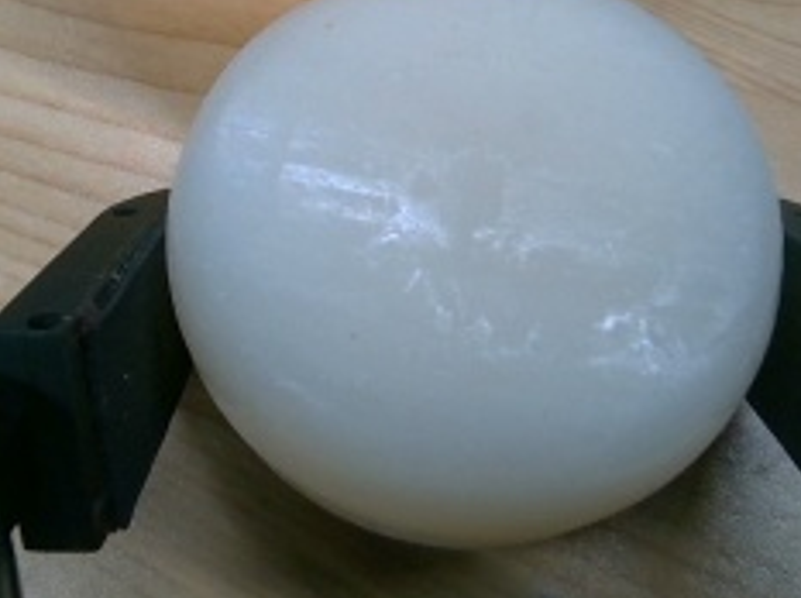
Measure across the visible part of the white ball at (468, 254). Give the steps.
True size ≈ 6.0 cm
Endpoints: (166, 254), (782, 254)
Size in the image = 782 − 166 = 616 px
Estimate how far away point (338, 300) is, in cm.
6.5
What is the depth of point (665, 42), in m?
0.078
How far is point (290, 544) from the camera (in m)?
0.092
